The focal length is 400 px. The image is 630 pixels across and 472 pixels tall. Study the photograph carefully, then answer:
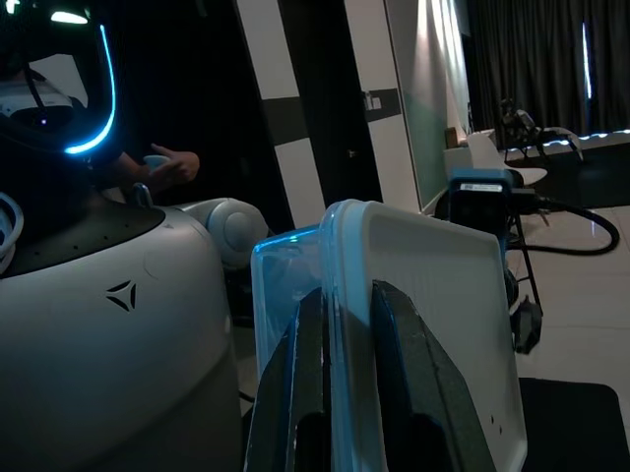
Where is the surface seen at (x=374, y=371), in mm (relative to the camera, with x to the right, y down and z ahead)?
(14, 34, 97)

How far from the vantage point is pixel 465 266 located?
0.632 ft

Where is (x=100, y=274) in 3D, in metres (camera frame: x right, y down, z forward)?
(-0.162, 0.033, 0.296)

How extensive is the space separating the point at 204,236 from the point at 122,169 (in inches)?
25.28

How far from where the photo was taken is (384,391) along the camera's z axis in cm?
8.0

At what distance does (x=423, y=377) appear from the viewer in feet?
0.233

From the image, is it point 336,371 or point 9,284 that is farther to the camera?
point 9,284

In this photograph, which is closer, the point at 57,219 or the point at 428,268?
the point at 428,268

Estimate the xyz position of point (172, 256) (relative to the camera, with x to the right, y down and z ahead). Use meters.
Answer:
(-0.126, 0.022, 0.347)

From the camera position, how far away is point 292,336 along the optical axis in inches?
3.22

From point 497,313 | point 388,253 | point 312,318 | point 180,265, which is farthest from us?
point 180,265

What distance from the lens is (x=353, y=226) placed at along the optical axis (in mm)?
109

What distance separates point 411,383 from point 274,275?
7.5 cm

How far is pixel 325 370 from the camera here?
0.245 feet

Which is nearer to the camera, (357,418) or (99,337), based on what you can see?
(357,418)

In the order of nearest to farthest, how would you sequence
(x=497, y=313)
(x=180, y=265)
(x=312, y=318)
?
(x=312, y=318), (x=497, y=313), (x=180, y=265)

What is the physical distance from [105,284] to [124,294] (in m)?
0.015

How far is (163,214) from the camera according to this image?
14.96 inches

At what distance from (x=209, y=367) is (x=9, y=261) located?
18.1 cm

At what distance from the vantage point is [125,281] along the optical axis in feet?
1.004

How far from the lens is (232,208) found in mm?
439

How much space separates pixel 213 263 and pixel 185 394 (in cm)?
12.1

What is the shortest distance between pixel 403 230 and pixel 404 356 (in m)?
0.068
